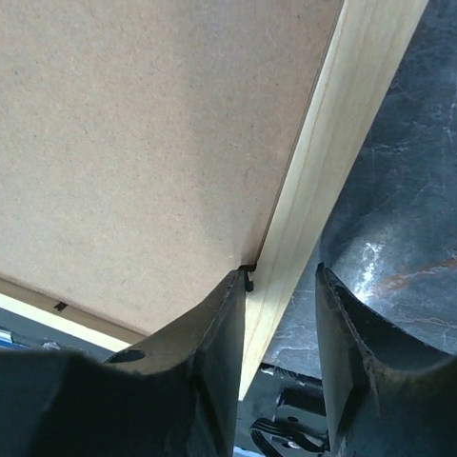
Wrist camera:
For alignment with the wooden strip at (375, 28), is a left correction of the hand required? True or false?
false
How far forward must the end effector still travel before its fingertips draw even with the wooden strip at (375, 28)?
1.4cm
